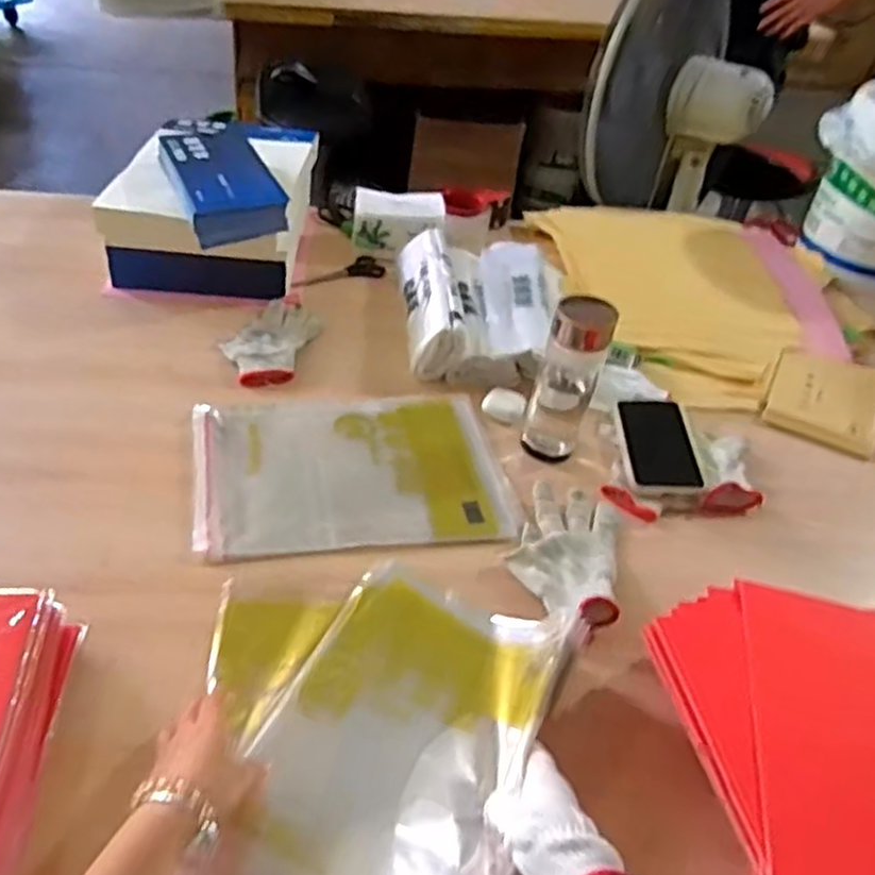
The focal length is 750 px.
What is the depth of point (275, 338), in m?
0.999
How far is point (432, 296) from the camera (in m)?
1.032
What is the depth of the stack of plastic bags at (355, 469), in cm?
84.7
